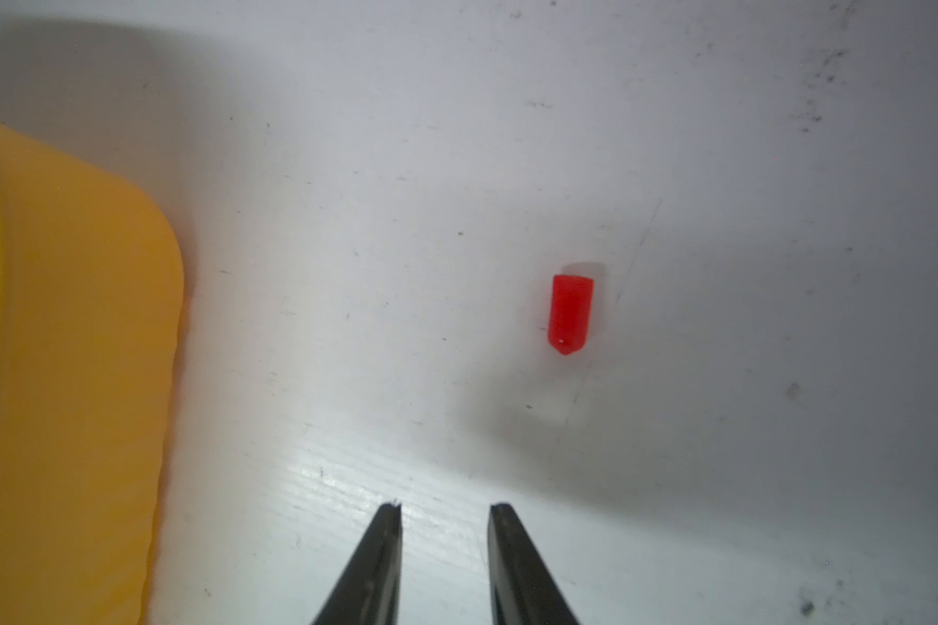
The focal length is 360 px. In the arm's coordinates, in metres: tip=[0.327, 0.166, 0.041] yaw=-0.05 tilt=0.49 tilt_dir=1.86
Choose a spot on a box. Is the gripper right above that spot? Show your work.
Box: at (61, 361)
Spot straight below the gripper: (456, 469)
Error right in the picture: about -0.103 m
Error up in the picture: about 0.039 m
Picture right, in the arm's axes = (cos(yaw), sin(yaw)) = (cos(-0.05), sin(-0.05)) = (0.999, -0.050)
Picture up, in the arm's axes = (-sin(yaw), cos(yaw)) = (0.050, 0.999)
Move = error right * picture right + error up * picture up = -0.103 * (0.999, -0.050) + 0.039 * (0.050, 0.999) = (-0.101, 0.044) m
New position = tip + move = (0.327, 0.166) + (-0.101, 0.044) = (0.226, 0.210) m
Length of the move = sqrt((-0.101)^2 + 0.044^2) = 0.110 m
Lined up (within 0.02 m)? 0.110 >= 0.02, so no
